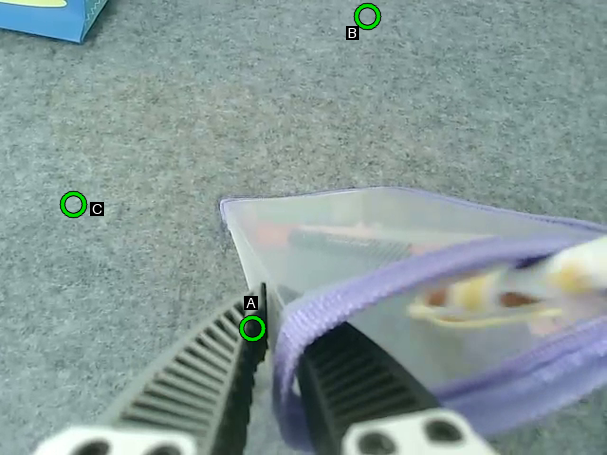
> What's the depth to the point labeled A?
11.3 cm
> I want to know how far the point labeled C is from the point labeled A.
23.8 cm
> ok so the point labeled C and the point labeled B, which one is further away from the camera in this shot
the point labeled B
